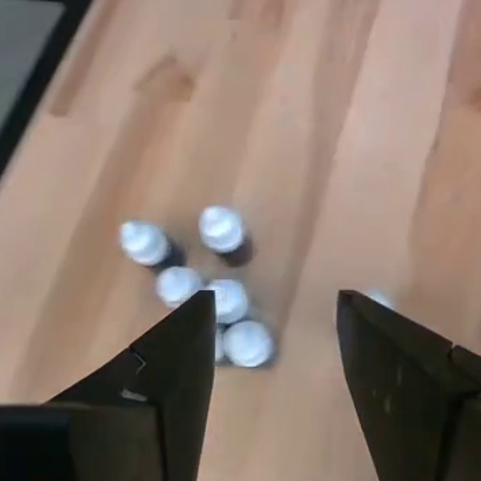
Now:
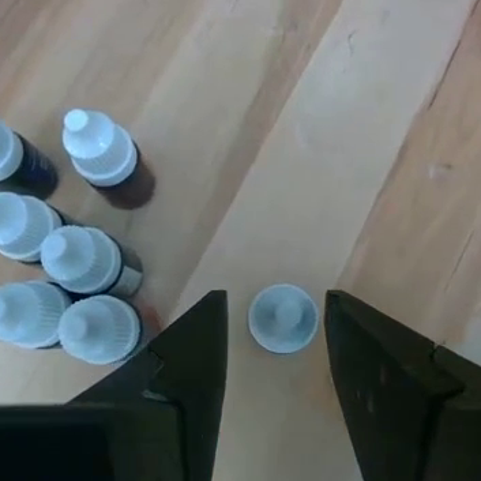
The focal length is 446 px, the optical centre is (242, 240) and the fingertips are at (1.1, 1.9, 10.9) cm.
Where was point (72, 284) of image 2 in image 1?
[226, 316]
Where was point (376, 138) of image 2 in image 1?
[401, 180]
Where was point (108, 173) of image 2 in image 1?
[229, 243]
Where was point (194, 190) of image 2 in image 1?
[282, 244]
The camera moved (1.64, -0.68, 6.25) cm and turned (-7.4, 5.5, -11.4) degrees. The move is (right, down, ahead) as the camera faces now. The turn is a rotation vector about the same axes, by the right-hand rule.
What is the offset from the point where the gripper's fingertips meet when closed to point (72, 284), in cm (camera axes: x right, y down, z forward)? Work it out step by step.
Match in image 1: (226, 316)
Lens distortion: small
Corrected for the turn = (226, 316) rotated by (7.4, -5.5, 11.4) degrees = (175, 250)
Disparity in x = 175 - 72 = 103 px
Pixels from centre = 175 - 242 = -67 px
Depth = (focal length * move right - pixels from centre * move ahead) / disparity = (446 * 1.64 - (-67) * 6.25) / 103 = (731.44 - (-418.75)) / 103 = 1150.19 / 103 = 11.2 cm
Right of the camera = (x - centre x) * depth / focal length = (72 - 242) * 11.2 / 446 = -4.3 cm
Down from the camera = (y - centre y) * depth / focal length = (284 - 240) * 11.2 / 446 = 1.1 cm
From the fingertips = (right, down, depth) - fingertips = (-4.3, 1.1, 11.2) - (1.1, 1.9, 10.9) = (-5.4, -0.8, 0.3) cm
Between the fingers? no
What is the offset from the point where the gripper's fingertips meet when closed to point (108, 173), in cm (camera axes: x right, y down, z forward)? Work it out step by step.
Match in image 1: (229, 243)
Lens distortion: small
Corrected for the turn = (229, 243) rotated by (7.4, -5.5, 11.4) degrees = (191, 178)
Disparity in x = 191 - 108 = 83 px
Pixels from centre = 191 - 242 = -51 px
Depth = (focal length * move right - pixels from centre * move ahead) / disparity = (446 * 1.64 - (-51) * 6.25) / 83 = (731.44 - (-318.75)) / 83 = 1050.19 / 83 = 12.7 cm
Right of the camera = (x - centre x) * depth / focal length = (108 - 242) * 12.7 / 446 = -3.8 cm
Down from the camera = (y - centre y) * depth / focal length = (173 - 240) * 12.7 / 446 = -1.9 cm
From the fingertips = (right, down, depth) - fingertips = (-3.8, -1.9, 12.7) - (1.1, 1.9, 10.9) = (-4.9, -3.8, 1.8) cm
Between the fingers? no
